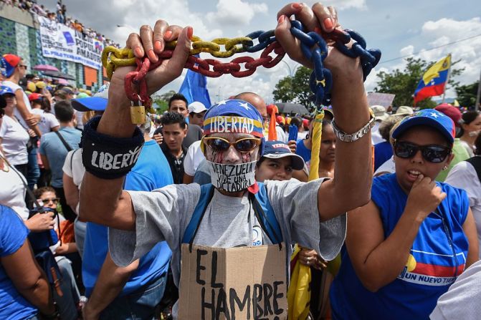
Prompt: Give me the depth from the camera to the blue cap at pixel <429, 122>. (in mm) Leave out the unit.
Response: 1119

